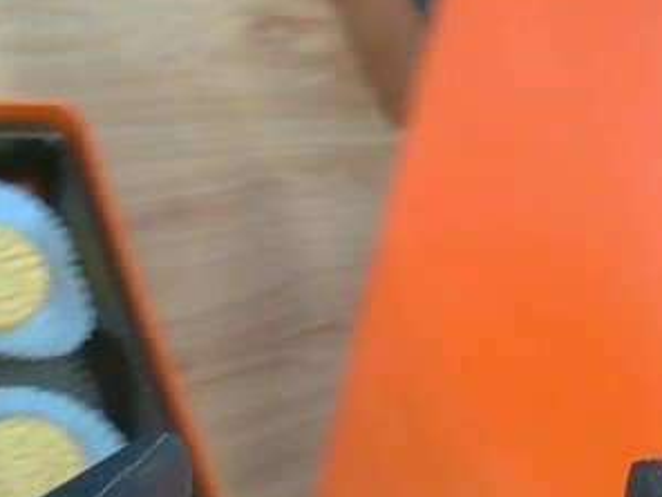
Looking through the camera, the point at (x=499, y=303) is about 12.8 in away.
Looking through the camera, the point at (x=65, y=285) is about 16.3 in away.
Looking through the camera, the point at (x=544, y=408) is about 12.6 in away.
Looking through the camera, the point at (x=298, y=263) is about 20.3 in away.
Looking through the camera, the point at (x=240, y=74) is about 22.0 in away.
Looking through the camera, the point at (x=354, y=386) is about 13.4 in away.
